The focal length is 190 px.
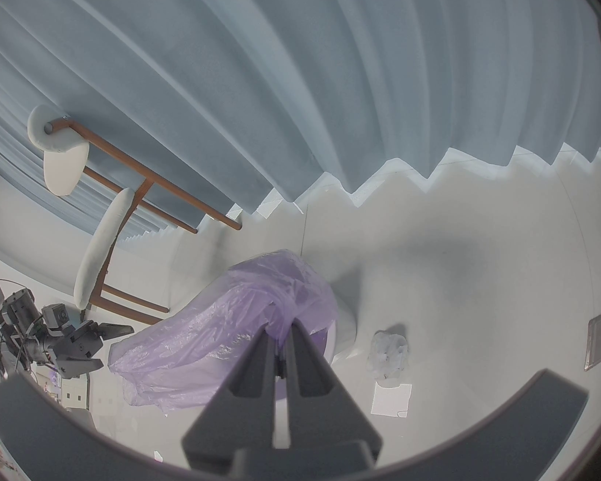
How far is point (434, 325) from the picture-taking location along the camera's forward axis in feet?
1.109

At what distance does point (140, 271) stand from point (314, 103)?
1492 millimetres

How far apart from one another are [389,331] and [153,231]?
1.573 metres

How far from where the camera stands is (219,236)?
790mm

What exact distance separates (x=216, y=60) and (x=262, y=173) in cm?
30.2

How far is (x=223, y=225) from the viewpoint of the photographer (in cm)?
81.1

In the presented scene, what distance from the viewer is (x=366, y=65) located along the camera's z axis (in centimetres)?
27.5

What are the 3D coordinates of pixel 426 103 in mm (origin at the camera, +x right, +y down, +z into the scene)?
(236, -241, 260)

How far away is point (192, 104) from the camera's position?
0.298m

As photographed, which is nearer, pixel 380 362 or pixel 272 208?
pixel 380 362

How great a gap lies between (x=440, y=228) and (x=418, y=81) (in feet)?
1.056

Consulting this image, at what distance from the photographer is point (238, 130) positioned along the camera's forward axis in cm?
37.8

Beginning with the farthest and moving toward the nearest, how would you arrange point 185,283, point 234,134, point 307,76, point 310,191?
point 185,283 → point 310,191 → point 234,134 → point 307,76

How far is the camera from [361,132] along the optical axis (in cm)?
38.9

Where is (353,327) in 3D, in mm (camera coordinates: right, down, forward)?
(119, 193, 400)

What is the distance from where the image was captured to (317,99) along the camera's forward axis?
288mm

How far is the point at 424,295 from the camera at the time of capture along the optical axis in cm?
37.2

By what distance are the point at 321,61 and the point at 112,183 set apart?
0.840 metres

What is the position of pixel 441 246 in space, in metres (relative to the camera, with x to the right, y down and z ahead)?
(0.329, 0.018, 0.390)

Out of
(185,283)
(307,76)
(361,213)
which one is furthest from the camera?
(185,283)

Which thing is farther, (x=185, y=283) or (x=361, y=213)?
(x=185, y=283)

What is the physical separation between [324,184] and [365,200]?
153 millimetres

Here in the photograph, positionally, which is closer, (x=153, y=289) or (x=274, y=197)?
(x=274, y=197)
